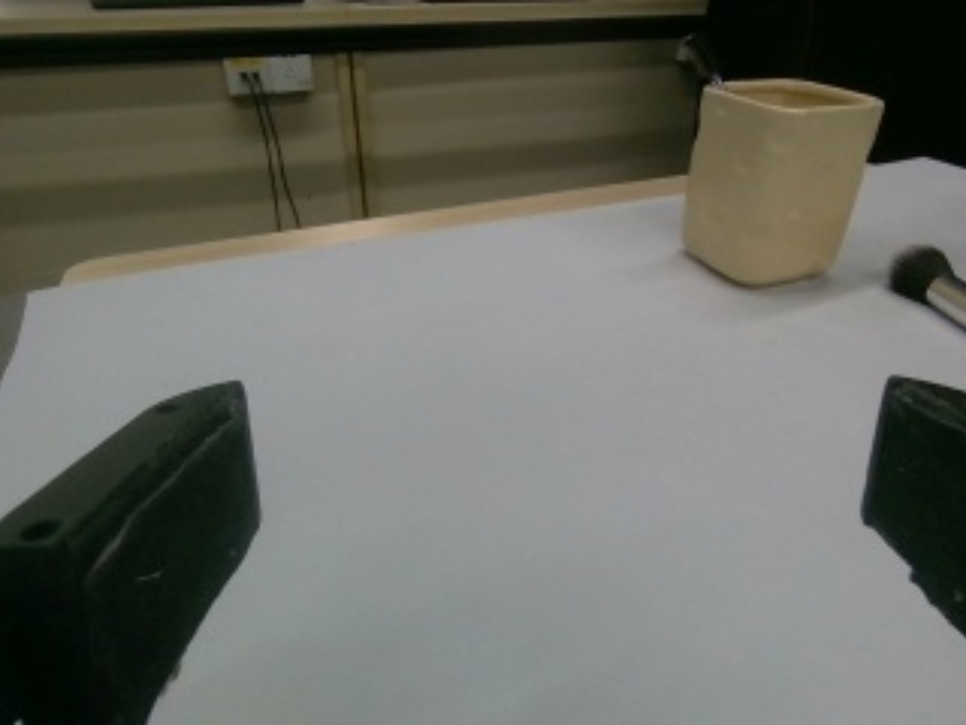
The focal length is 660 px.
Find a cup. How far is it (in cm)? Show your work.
Pixel: (777, 179)
Opposite edges: (688, 167), (855, 197)
Apparent size = √((855 − 688)² + (197 − 167)²) = 170 px
Real size ≈ 9.9 cm
Distance = focal length × real size / apparent size = 660 × 9.9 / 170 = 38.4 cm
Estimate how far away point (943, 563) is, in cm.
8.2
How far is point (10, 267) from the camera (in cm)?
131.3
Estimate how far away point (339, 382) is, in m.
0.319
